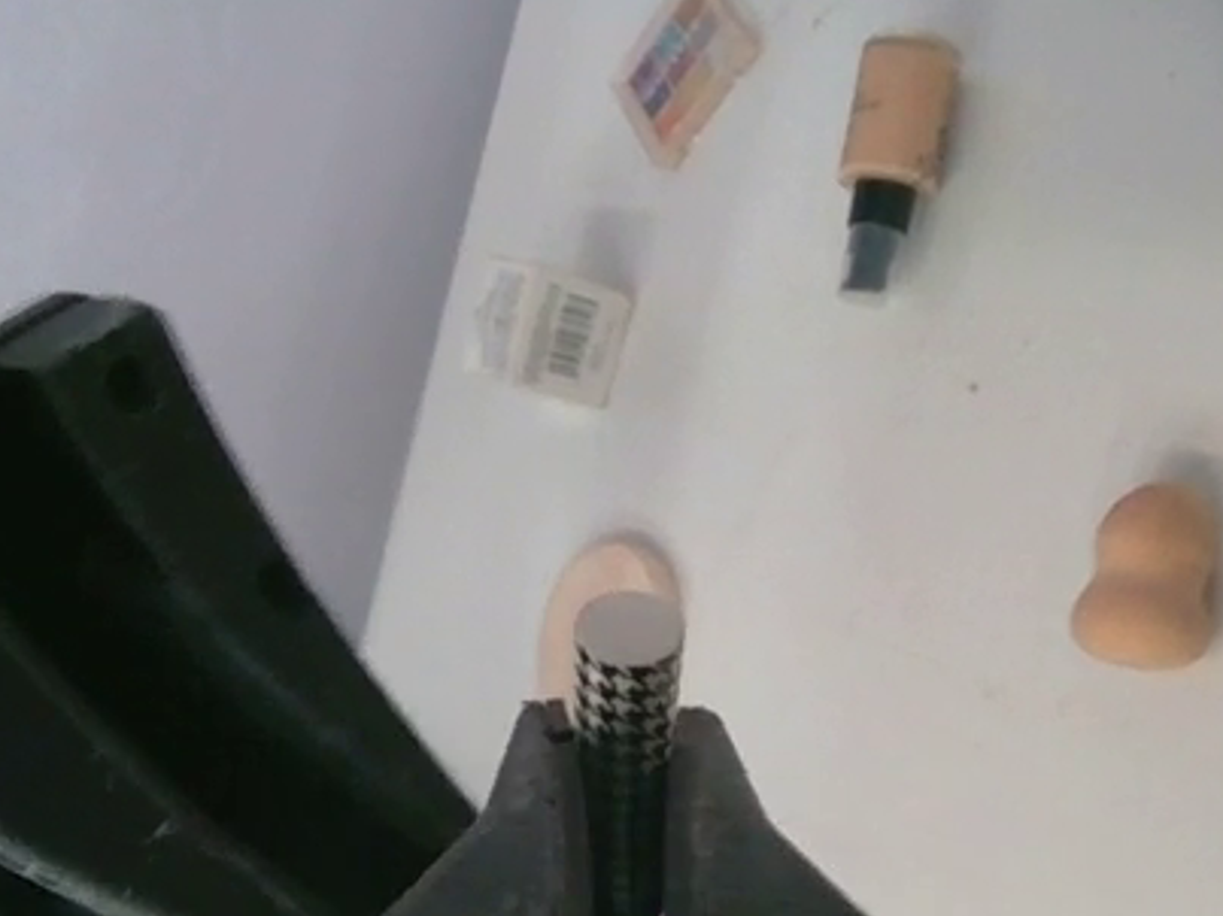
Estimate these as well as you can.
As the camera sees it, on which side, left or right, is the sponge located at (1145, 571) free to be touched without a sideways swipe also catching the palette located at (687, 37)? right
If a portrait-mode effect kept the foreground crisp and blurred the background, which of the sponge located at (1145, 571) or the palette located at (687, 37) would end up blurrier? the palette
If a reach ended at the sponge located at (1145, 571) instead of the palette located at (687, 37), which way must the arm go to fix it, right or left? left
